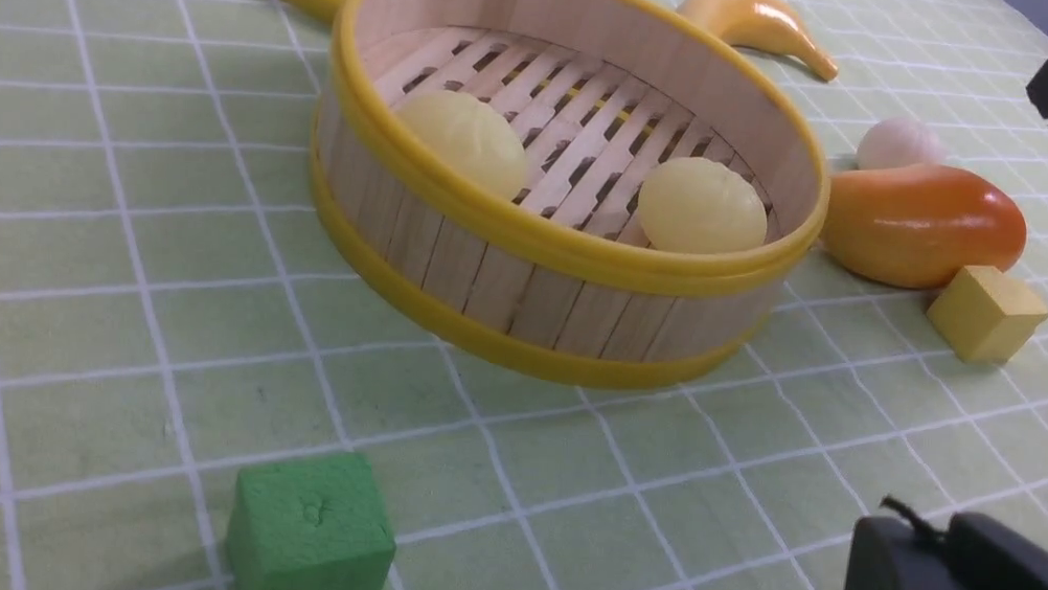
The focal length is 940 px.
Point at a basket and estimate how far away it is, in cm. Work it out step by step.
Location: (529, 276)
Endpoints: (330, 74), (783, 277)
Size in the image = √((783 − 330)² + (277 − 74)²) = 496 px
Real size ≈ 18.8 cm
Distance = focal length × real size / size in the image = 940 × 18.8 / 496 = 35.6 cm
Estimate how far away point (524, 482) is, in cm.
32.5
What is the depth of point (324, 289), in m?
0.354
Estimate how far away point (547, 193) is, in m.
0.401
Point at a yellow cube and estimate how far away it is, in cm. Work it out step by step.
Location: (985, 313)
Endpoints: (948, 283), (1022, 347)
Size in the image = √((1022 − 948)² + (347 − 283)²) = 98 px
Real size ≈ 4.8 cm
Distance = focal length × real size / size in the image = 940 × 4.8 / 98 = 46.0 cm
